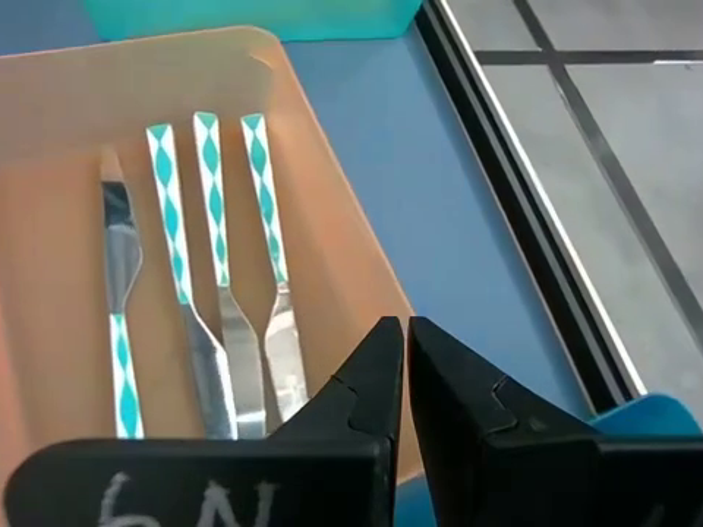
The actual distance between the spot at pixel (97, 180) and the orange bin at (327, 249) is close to 146 mm.
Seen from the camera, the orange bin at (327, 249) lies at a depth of 284 mm.
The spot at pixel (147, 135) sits 306 mm from the camera.
